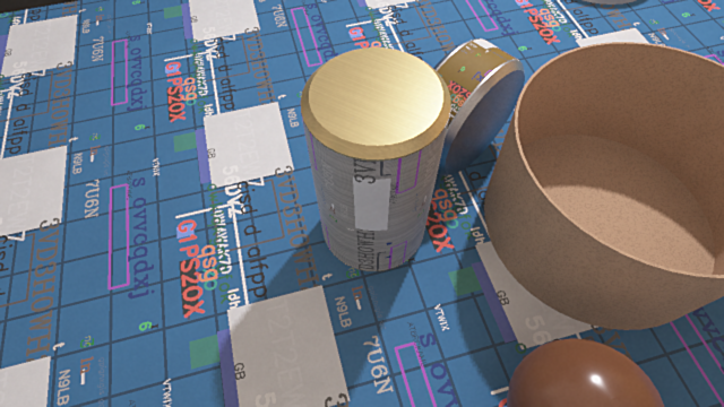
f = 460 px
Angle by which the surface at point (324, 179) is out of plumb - 0°
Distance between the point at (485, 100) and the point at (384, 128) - 10cm
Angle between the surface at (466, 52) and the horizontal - 1°
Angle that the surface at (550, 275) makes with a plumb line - 1°
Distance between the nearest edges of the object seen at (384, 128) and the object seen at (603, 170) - 4cm
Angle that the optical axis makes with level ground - 59°
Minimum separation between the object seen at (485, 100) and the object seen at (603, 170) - 1cm
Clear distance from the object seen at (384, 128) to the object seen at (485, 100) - 1cm
